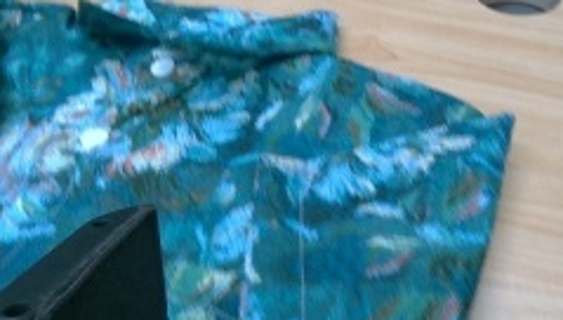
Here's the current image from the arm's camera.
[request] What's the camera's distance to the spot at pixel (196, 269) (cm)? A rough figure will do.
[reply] 19 cm.
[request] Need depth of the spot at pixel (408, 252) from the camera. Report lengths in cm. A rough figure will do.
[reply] 17 cm.
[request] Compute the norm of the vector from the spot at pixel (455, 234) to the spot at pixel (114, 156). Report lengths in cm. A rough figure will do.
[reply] 16 cm.
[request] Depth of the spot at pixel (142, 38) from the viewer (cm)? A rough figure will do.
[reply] 29 cm.
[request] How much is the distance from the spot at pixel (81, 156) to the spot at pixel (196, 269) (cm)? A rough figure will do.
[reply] 9 cm.
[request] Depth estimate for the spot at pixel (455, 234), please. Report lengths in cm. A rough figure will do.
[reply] 16 cm.
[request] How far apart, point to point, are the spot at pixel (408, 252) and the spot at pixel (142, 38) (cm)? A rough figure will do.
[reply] 19 cm.
